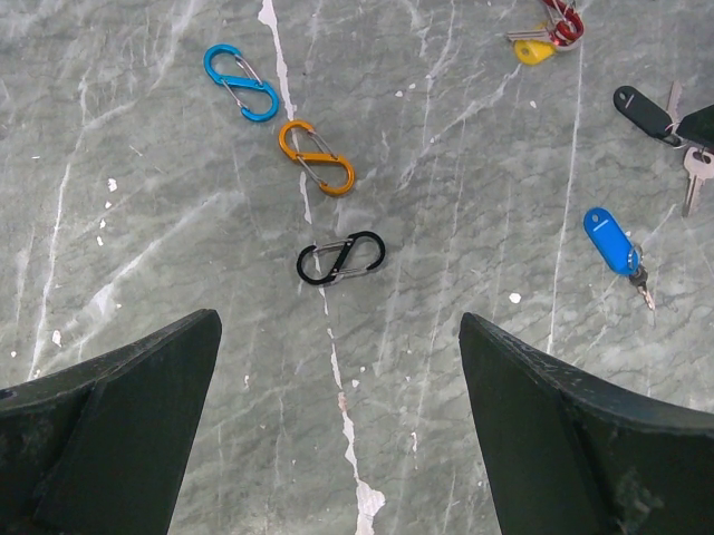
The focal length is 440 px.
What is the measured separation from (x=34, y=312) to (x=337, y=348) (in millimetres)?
154

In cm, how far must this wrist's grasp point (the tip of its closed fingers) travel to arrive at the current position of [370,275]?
10.5

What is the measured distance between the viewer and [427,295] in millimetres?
258

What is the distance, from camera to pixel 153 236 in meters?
0.231

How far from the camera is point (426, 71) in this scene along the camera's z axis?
0.277 meters

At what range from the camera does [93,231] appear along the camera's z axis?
0.740ft

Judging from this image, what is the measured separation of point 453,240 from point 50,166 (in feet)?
0.738

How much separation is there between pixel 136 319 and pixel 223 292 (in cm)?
4.5

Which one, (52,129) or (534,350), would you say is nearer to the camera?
(534,350)

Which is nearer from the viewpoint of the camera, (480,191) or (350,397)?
(350,397)

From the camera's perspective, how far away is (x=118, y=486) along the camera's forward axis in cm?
8.9

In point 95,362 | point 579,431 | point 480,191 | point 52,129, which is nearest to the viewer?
point 579,431

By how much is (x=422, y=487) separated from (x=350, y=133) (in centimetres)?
20.9

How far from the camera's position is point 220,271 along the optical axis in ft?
0.775

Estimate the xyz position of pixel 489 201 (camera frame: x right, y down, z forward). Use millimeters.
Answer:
(84, -44, 274)

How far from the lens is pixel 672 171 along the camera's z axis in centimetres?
30.7

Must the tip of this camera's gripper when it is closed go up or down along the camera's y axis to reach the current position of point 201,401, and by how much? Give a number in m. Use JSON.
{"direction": "down", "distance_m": 0.022}

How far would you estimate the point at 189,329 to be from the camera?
125 mm

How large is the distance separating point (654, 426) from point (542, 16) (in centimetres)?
32.9

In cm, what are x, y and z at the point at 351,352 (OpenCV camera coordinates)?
(-0.2, 4.6, 24.5)

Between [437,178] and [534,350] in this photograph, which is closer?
[534,350]

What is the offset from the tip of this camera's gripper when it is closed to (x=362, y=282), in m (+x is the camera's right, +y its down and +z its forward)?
(0.002, -0.012, 0.102)

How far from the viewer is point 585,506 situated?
6.8 centimetres

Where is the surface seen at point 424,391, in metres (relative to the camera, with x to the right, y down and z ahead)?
(0.039, 0.070, 0.251)

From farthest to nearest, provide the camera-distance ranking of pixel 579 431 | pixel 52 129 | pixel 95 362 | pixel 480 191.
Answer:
pixel 480 191
pixel 52 129
pixel 95 362
pixel 579 431

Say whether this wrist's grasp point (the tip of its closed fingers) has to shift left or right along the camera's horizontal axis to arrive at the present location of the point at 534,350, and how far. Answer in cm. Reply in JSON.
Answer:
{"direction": "right", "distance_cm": 4.3}

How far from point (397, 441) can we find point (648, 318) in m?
0.188
